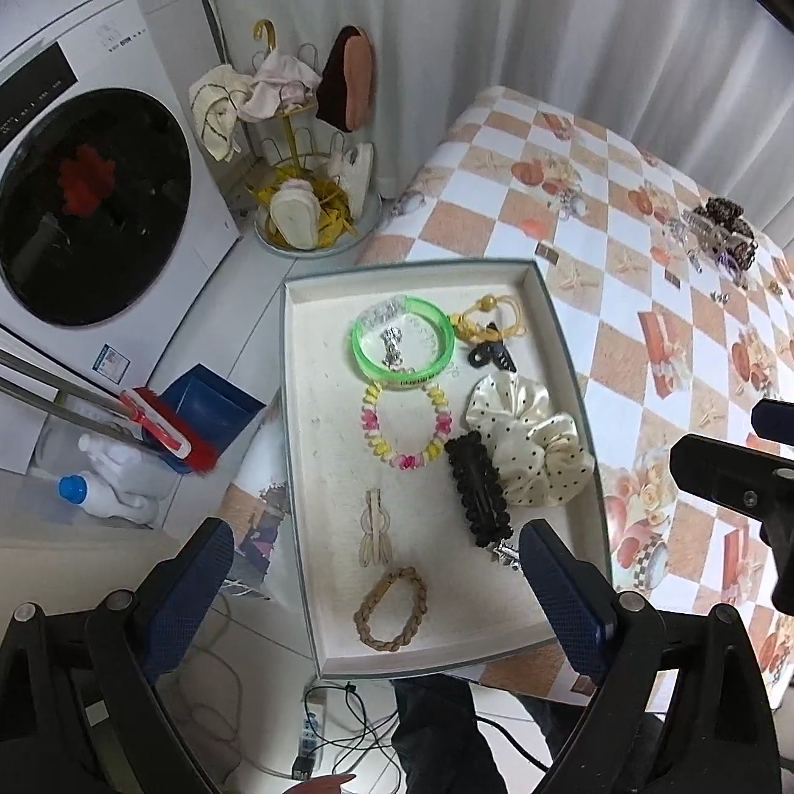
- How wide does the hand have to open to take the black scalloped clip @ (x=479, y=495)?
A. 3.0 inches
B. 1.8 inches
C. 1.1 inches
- C. 1.1 inches
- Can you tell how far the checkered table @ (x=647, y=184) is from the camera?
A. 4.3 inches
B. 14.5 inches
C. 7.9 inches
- B. 14.5 inches
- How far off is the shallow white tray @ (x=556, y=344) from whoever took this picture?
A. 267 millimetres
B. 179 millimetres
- A. 267 millimetres
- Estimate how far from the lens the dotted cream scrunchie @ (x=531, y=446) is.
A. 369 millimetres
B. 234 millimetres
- B. 234 millimetres
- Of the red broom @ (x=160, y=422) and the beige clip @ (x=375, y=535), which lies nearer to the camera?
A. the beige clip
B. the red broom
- A. the beige clip
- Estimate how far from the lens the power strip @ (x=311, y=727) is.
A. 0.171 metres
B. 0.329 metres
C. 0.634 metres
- C. 0.634 metres
